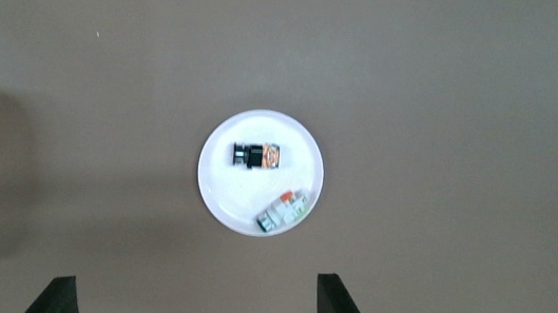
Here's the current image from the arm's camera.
Would the hand remain short of the white plate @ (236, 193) following a 0.2 m forward move along its axis? (Y/N)
=> Y
Which direction, left or right, aligns the end effector with the white plate? Reply in plain English.
=> Right, as far as I can tell.
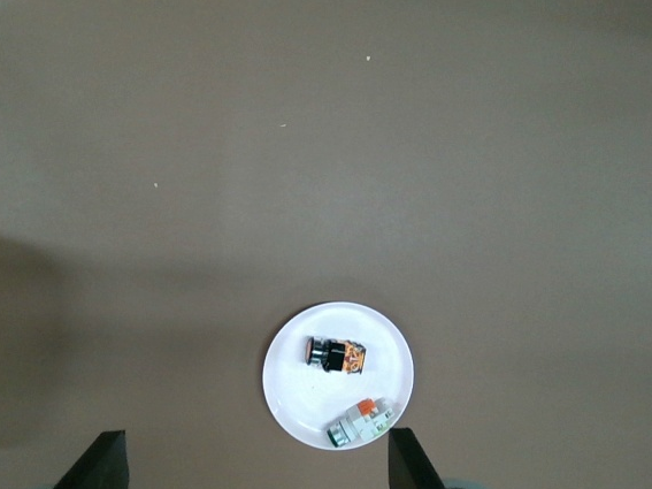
Would the hand remain short of the white plate @ (308, 397) following a 0.7 m forward move along its axis? (Y/N)
=> N
Which direction, left or right, aligns the end effector with the white plate @ (308, 397)? Reply in plain English.
=> Right, as far as I can tell.
